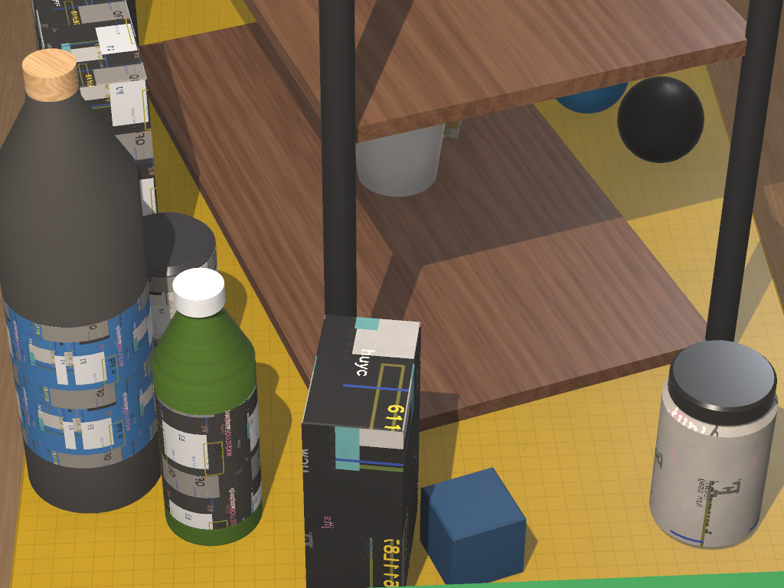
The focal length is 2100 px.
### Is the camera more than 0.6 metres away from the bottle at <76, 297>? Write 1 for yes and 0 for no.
1

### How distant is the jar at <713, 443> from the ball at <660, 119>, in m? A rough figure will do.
0.4 metres

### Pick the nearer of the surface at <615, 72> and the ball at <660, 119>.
The surface at <615, 72>

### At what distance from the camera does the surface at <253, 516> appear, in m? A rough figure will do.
1.3 metres

